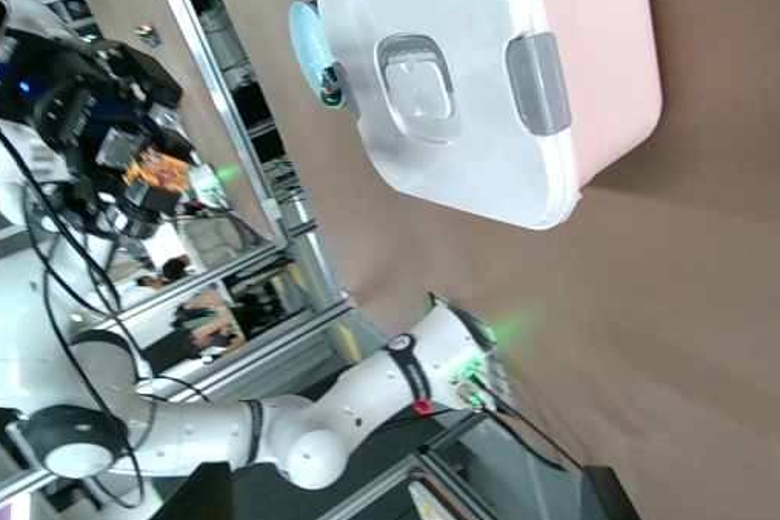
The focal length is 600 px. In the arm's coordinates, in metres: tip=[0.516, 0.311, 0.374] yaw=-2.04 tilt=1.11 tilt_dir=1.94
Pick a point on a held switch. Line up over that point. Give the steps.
Held switch: pixel (153, 168)
Spot straight below the gripper: right of the picture
Error right in the picture ≈ -0.356 m
Error up in the picture ≈ -0.123 m
Picture right, in the arm's axes = (cos(yaw), sin(yaw)) = (cos(-2.04), sin(-2.04)) = (-0.452, -0.892)
Picture up, in the arm's axes = (-sin(yaw), cos(yaw)) = (0.892, -0.452)
Move = error right × picture right + error up × picture up = -0.356 × (-0.452, -0.892) + (-0.123) × (0.892, -0.452) = (0.051, 0.373) m
New position = tip + move = (0.516, 0.311) + (0.051, 0.373) = (0.567, 0.684) m
Length of the move = √(0.051² + 0.373²) = 0.376 m
Lined up before the move (within 0.02 m)? 0.376 ≥ 0.02, so no
